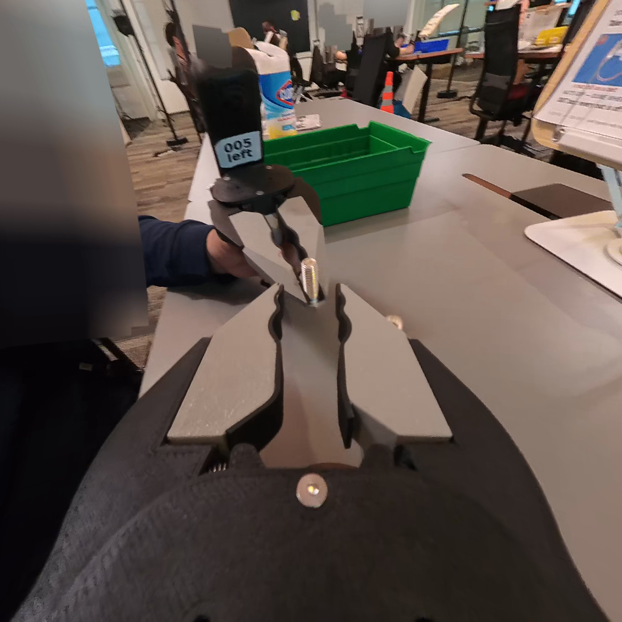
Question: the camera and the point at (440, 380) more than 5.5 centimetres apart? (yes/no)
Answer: yes

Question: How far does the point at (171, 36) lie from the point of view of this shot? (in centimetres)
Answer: 414.1 centimetres

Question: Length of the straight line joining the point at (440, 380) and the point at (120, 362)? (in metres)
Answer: 0.418 metres

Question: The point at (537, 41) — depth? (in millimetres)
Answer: 2084 millimetres

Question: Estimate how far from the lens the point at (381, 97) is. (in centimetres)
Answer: 290.0 centimetres

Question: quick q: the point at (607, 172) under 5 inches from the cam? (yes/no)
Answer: no

